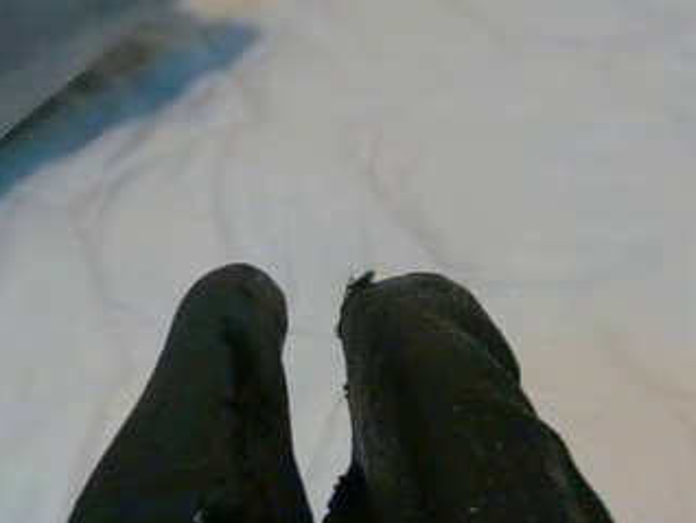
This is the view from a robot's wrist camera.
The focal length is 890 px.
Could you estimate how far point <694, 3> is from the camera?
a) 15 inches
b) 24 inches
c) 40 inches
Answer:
a
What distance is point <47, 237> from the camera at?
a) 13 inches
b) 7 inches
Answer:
a
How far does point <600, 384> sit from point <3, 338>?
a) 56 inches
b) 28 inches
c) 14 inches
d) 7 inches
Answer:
d
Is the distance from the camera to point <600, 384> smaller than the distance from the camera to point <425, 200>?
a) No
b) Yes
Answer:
b
